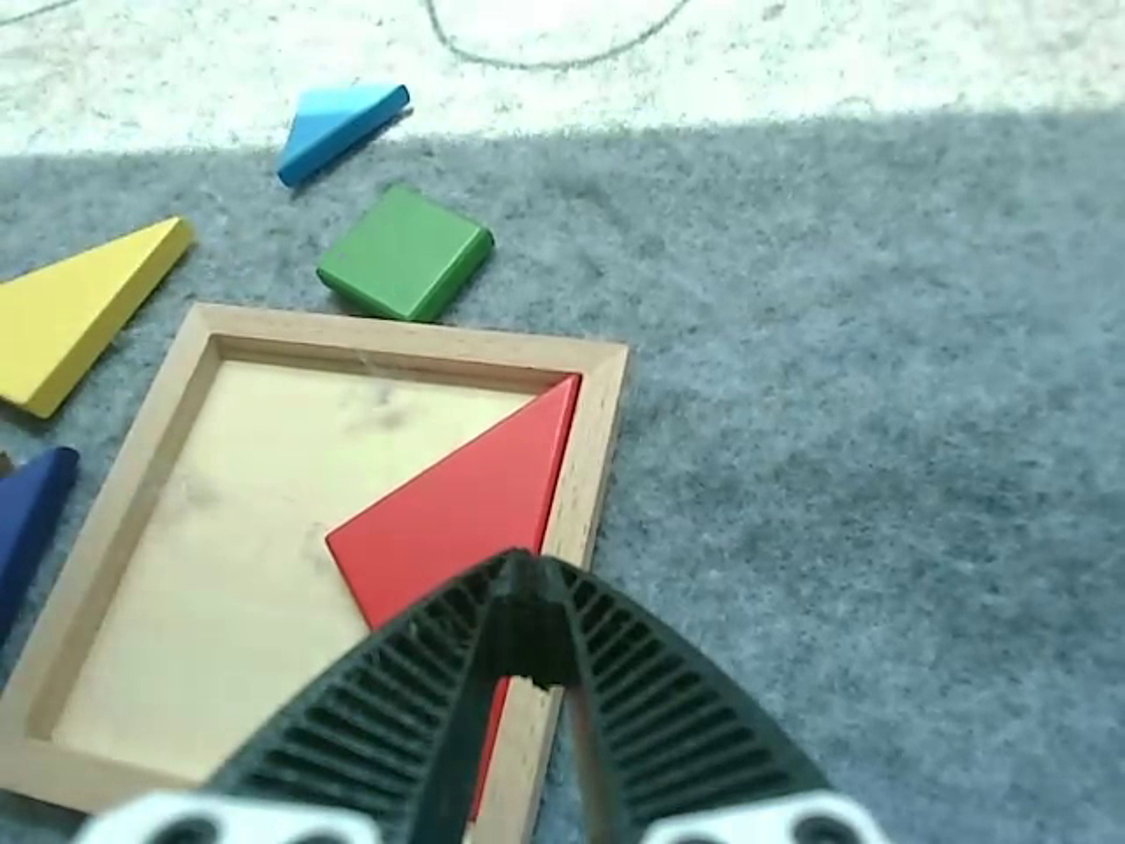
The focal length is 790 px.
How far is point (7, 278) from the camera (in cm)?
24.2
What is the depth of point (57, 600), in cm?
17.9
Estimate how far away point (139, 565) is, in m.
0.19
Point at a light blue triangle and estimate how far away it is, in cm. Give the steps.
Position in the image: (340, 129)
Opposite edges: (278, 156), (380, 84)
Size in pixels = √((380 - 278)² + (156 - 84)²) = 125 px
Physical size ≈ 3.8 cm
Distance from the camera = focal length · physical size / size in pixels = 790 · 3.8 / 125 = 24.0 cm
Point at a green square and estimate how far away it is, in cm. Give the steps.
Position in the image: (406, 252)
Opposite edges: (359, 312), (446, 210)
Size in pixels = √((446 - 359)² + (312 - 210)²) = 134 px
Physical size ≈ 3.6 cm
Distance from the camera = focal length · physical size / size in pixels = 790 · 3.6 / 134 = 21.2 cm
